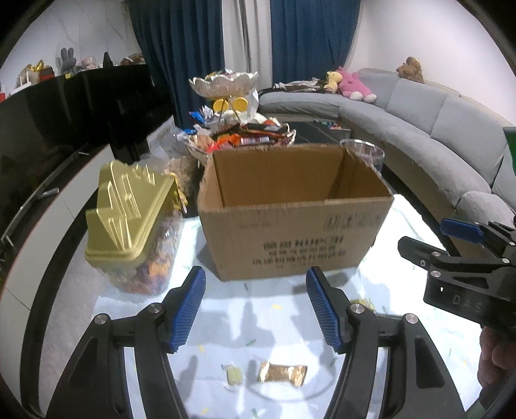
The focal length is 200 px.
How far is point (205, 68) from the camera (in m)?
1.81
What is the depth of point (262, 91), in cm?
192.5
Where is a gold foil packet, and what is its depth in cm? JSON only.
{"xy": [283, 375], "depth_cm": 18.4}
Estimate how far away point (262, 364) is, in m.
0.20
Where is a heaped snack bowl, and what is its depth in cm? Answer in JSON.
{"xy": [242, 135], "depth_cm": 44.1}
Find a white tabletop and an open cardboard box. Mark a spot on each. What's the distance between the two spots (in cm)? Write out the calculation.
White tabletop: at (129, 309), depth: about 25.4 cm
Open cardboard box: at (290, 238), depth: about 22.9 cm
Gap in the image plane: about 28.0 cm
Depth gap = 25.4 - 22.9 = 2.5 cm
Distance = sqrt(gap in the image plane^2 + depth gap^2) = sqrt(28.0^2 + 2.5^2) = 28.1 cm
